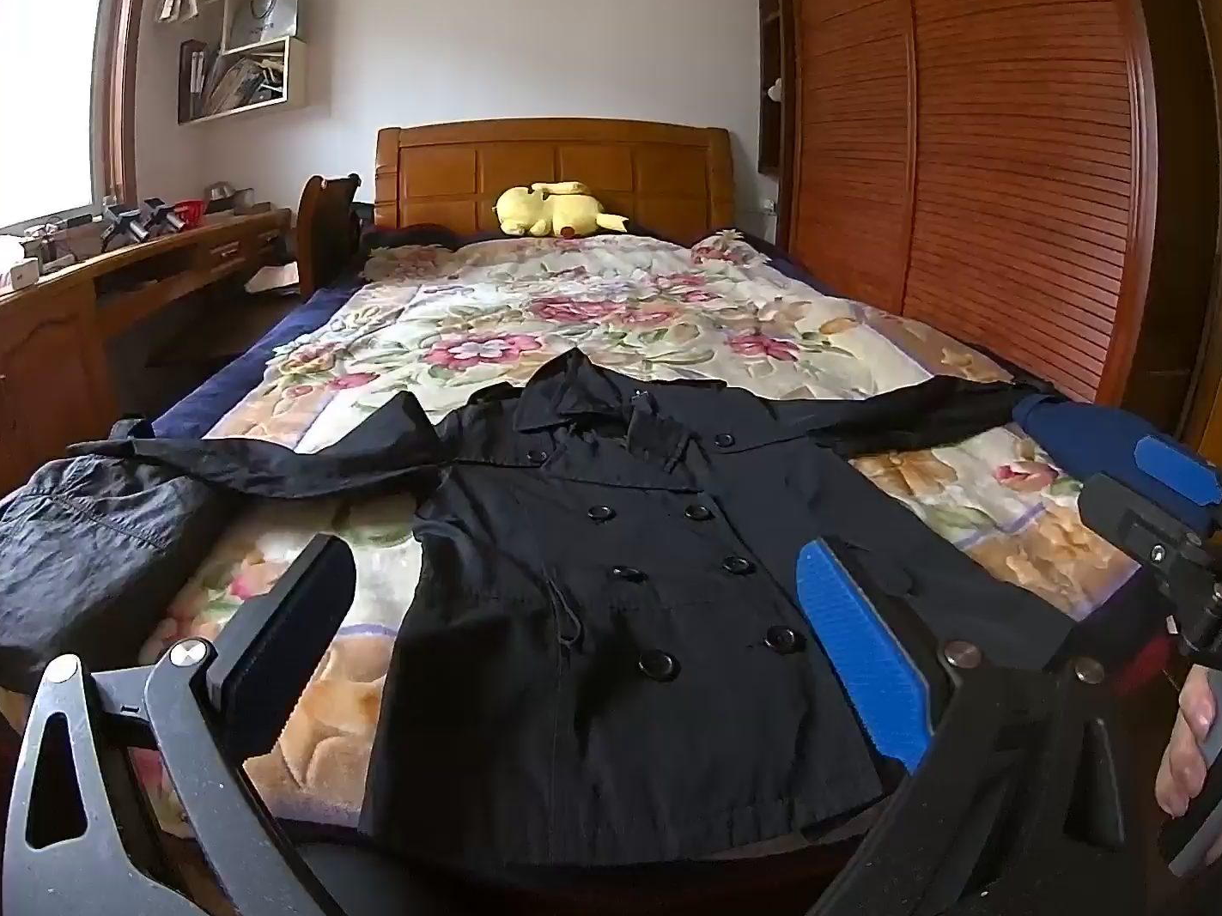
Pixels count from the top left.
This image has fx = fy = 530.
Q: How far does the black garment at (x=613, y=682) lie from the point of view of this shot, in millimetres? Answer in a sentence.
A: The depth of the black garment at (x=613, y=682) is 272 millimetres.
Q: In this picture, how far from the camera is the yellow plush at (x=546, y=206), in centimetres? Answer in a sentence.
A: In this image, the depth of the yellow plush at (x=546, y=206) is roughly 174.3 centimetres.
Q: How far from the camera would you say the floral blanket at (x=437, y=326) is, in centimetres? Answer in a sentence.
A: Along the camera's viewing axis, the floral blanket at (x=437, y=326) is 102.7 centimetres out.
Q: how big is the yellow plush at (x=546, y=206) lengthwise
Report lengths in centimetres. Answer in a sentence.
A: The longest measurement of the yellow plush at (x=546, y=206) is around 36.3 centimetres.
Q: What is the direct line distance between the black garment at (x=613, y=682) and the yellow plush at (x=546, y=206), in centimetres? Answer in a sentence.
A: The straight-line distance between the black garment at (x=613, y=682) and the yellow plush at (x=546, y=206) is 168.3 centimetres.
